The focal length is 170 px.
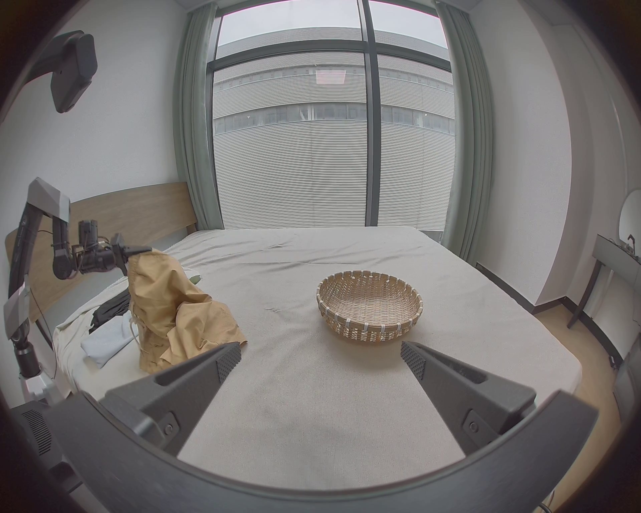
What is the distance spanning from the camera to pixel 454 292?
521mm

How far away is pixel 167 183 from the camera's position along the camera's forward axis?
110.1cm

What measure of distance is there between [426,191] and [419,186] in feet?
0.261

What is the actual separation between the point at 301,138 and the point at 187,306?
1439 millimetres

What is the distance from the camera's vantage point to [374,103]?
101.9 centimetres

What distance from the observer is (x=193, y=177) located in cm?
120.2

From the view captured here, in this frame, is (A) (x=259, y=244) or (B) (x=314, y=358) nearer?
(B) (x=314, y=358)

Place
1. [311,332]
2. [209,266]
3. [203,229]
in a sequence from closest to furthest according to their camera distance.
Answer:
[311,332] < [209,266] < [203,229]

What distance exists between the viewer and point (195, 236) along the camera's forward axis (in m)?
1.252

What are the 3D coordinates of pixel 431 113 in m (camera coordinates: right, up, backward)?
(0.930, 1.205, -1.026)

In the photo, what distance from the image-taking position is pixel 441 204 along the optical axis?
1.303 metres

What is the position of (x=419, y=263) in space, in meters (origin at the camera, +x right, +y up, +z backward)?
(0.465, -0.030, -0.745)

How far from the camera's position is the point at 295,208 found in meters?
1.481

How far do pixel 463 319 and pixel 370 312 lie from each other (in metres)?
0.285

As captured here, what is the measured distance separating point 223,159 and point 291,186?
0.695m

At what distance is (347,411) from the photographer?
0.766ft

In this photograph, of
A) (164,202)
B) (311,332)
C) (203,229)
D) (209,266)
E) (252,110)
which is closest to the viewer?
(311,332)

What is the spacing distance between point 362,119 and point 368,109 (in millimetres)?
97

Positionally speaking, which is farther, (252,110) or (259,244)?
(252,110)

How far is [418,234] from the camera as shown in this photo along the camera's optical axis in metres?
1.179

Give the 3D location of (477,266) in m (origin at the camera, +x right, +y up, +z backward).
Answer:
(1.482, -0.083, -1.274)

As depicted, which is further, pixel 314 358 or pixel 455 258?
pixel 455 258

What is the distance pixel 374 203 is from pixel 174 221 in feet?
5.371
